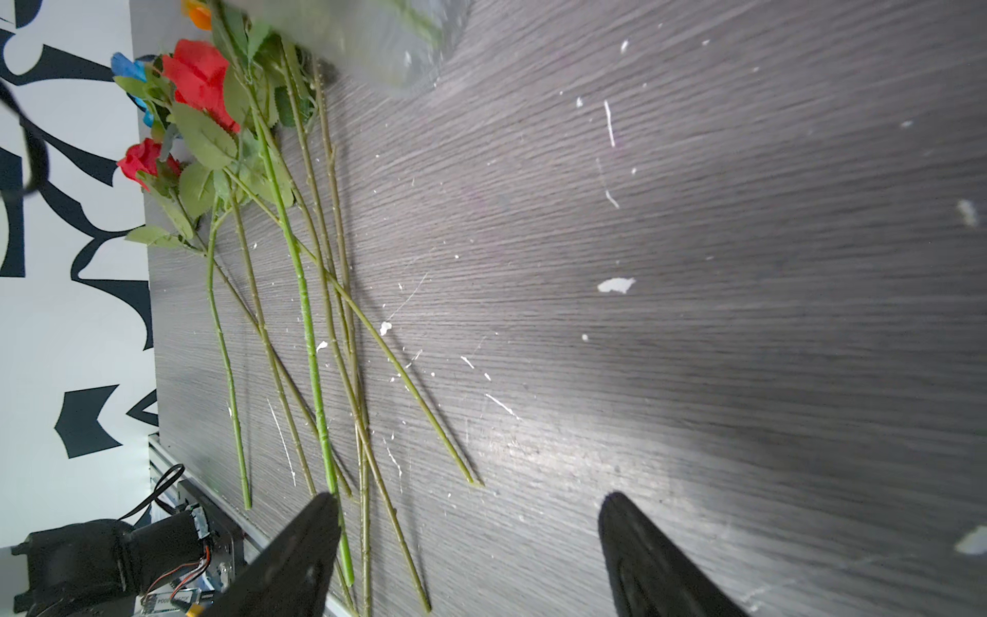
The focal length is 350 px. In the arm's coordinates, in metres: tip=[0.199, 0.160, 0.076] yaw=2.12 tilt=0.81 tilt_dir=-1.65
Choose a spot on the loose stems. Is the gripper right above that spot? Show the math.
Loose stems: pixel (306, 305)
Going straight down, the gripper lands at: (570, 437)
Offset right in the image ≈ -0.191 m
Offset up in the image ≈ 0.052 m
Image right, in the arm's axes = (cos(yaw), sin(yaw)) = (cos(2.12), sin(2.12)) = (-0.522, 0.853)
Image up, in the arm's axes = (-sin(yaw), cos(yaw)) = (-0.853, -0.522)
Move = offset right × image right + offset up × image up = -0.191 × (-0.522, 0.853) + 0.052 × (-0.853, -0.522) = (0.055, -0.190) m
New position = tip + move = (0.199, 0.160) + (0.055, -0.190) = (0.254, -0.030) m
Length of the move = √(0.055² + (-0.190)²) = 0.198 m
Lined up (within 0.02 m)? 0.198 ≥ 0.02, so no
